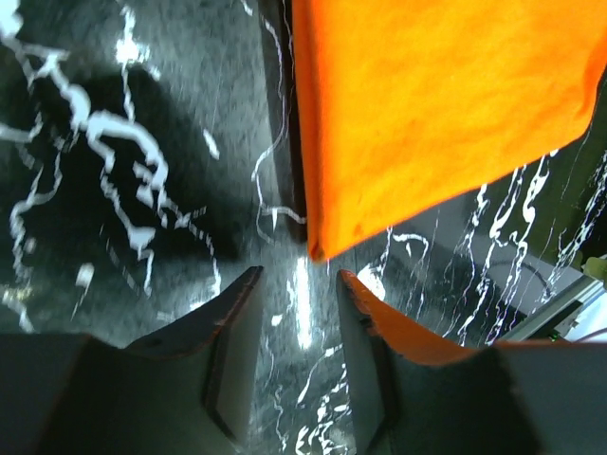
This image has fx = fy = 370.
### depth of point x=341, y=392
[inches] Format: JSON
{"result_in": 10.1}

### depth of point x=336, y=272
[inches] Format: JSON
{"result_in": 7.5}

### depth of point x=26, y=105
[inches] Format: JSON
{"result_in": 3.6}

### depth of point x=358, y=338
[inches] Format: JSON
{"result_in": 3.7}

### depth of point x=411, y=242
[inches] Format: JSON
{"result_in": 8.6}

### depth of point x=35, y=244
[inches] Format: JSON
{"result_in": 4.2}

